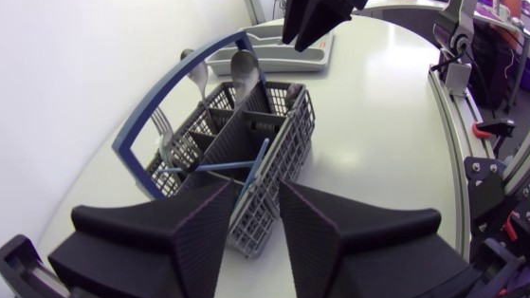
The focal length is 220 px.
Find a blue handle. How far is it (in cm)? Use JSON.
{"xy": [143, 111], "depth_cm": 16.9}
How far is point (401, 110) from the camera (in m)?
0.35
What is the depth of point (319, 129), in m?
0.38
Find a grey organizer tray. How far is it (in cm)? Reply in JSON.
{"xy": [309, 62], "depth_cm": 48.6}
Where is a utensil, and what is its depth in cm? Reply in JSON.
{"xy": [244, 62], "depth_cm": 26.4}
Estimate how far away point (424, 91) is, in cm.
36.2
